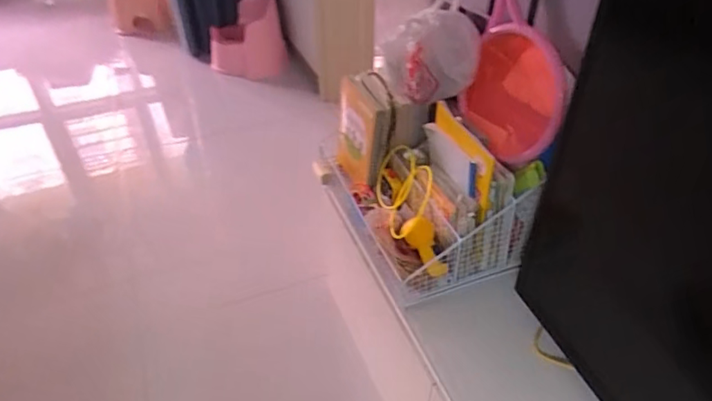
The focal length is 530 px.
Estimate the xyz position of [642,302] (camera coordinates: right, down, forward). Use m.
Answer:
(0.539, 0.192, 1.006)

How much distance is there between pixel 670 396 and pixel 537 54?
73.0cm

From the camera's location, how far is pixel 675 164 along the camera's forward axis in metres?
0.831

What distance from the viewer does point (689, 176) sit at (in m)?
0.846

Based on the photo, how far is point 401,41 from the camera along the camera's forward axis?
0.900 metres

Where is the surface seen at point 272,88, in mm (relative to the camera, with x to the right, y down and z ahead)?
(-328, -439, 2088)

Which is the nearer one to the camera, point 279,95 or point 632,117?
point 632,117

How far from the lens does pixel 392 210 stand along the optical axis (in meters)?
0.988

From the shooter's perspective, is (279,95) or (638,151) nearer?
(638,151)

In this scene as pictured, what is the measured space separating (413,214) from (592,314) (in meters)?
0.418

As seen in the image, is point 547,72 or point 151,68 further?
point 151,68

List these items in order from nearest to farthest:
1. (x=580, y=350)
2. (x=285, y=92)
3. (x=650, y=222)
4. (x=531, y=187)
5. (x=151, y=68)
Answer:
(x=531, y=187)
(x=650, y=222)
(x=580, y=350)
(x=285, y=92)
(x=151, y=68)

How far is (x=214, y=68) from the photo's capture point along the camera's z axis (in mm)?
2145

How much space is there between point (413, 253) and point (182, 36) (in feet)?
5.660

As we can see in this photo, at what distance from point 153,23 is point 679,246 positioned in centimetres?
222.9

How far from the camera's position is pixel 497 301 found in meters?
0.865

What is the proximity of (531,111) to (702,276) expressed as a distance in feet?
1.412

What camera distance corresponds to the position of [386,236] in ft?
3.103

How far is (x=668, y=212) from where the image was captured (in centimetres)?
89.5

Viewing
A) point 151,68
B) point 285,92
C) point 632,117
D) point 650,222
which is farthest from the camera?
point 151,68

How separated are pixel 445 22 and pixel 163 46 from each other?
176.7cm

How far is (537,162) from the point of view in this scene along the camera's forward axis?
815 mm

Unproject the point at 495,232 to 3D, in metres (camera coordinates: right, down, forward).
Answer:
(0.221, 0.051, 0.849)
